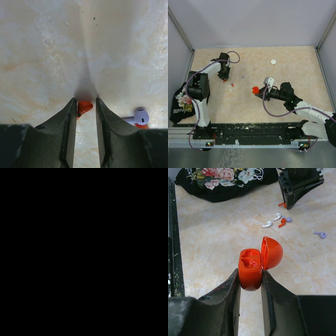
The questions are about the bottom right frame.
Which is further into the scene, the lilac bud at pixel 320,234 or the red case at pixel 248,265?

Depth comparison of the lilac bud at pixel 320,234 and the red case at pixel 248,265: the farther is the lilac bud.

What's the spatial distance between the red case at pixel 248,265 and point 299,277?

The estimated distance from point 299,277 to the red case at pixel 248,265 is 22 cm.

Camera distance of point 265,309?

The distance between the lens and point 265,309 is 9 cm.

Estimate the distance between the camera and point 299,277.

The depth of point 299,277 is 31 cm.

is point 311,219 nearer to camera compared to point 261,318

no

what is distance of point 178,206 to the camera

The photo places point 178,206 at a depth of 48 cm.

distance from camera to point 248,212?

Point 248,212 appears at a camera distance of 43 cm.

